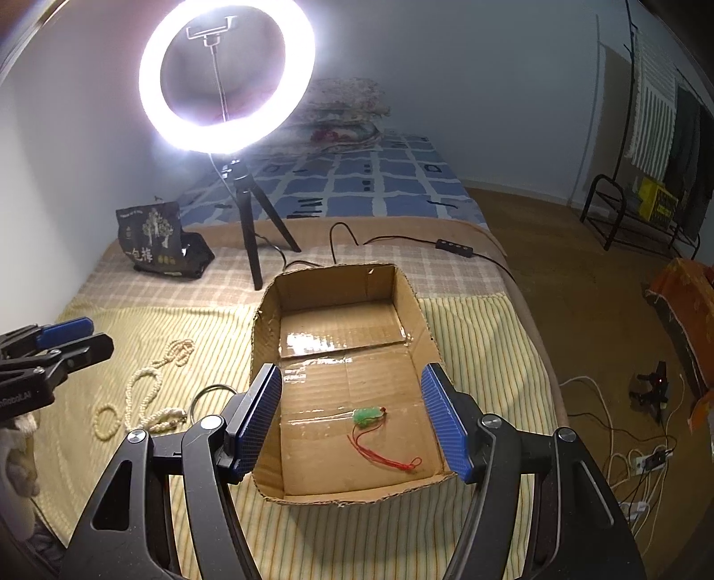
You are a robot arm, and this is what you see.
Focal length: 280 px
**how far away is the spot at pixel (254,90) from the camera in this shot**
about 259 mm

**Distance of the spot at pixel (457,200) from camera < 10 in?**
nope

